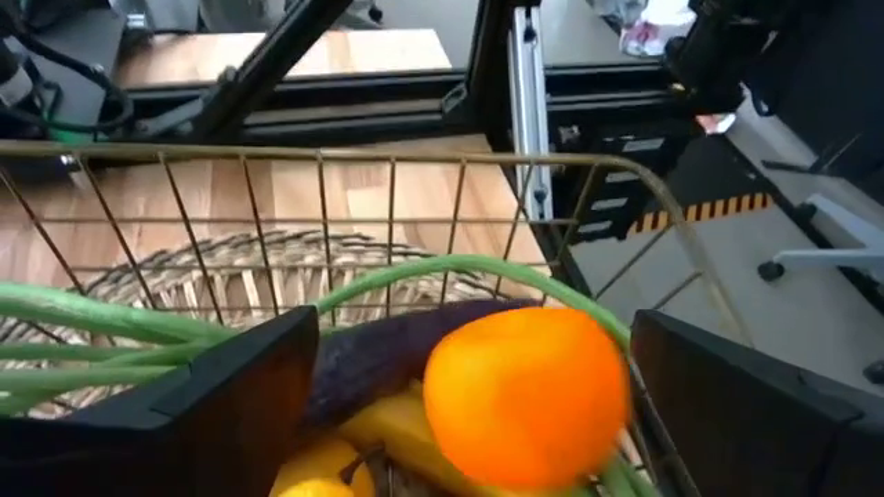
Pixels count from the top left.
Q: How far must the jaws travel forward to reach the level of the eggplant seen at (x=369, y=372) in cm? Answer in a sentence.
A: It's 5.4 cm.
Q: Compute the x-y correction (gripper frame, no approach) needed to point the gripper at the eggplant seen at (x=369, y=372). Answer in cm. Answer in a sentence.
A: Move the gripper 4.0 cm to the left and 5.0 cm down.
